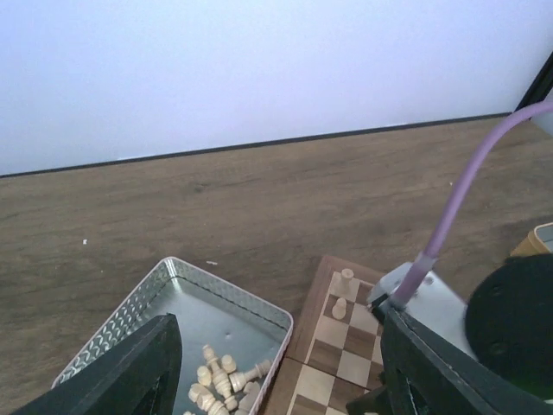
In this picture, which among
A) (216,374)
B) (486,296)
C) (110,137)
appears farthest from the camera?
(110,137)

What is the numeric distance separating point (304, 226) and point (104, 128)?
37.4 cm

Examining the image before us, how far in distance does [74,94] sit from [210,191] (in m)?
0.253

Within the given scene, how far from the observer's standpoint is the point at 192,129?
613 mm

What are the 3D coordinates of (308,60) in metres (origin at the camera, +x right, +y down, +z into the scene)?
(0.049, -0.257, 0.576)

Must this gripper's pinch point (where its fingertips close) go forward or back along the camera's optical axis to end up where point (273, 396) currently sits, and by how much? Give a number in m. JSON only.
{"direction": "forward", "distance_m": 0.229}

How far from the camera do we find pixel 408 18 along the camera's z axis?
570 millimetres

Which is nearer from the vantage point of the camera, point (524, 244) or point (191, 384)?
point (191, 384)

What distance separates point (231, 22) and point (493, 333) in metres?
0.516

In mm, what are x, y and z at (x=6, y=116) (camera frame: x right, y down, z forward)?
(-417, -143, 510)

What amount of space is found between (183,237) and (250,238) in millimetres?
95

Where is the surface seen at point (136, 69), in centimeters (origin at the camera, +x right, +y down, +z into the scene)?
(-21.9, -21.5, 51.2)

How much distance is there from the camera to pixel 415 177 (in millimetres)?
595

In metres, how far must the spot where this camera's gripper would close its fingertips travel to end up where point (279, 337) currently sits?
0.310

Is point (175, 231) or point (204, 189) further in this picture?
point (204, 189)

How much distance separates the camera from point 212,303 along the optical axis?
41.0cm

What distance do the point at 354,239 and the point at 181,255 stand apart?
0.246 m

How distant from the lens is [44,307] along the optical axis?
15.80 inches

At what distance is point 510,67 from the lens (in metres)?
0.710

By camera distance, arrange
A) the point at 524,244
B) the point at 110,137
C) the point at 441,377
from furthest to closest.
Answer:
1. the point at 110,137
2. the point at 524,244
3. the point at 441,377

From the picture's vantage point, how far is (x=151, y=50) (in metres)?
0.498

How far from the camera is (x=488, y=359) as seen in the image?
0.128 meters

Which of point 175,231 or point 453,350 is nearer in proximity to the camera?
point 453,350

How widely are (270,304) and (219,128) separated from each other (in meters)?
0.379

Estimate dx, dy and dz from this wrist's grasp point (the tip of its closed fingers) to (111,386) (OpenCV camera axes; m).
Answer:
(-0.030, -0.004, -0.037)

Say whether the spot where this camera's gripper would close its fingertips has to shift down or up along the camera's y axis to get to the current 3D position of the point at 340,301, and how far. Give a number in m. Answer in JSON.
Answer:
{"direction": "down", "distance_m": 0.065}

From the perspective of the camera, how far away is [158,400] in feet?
0.264
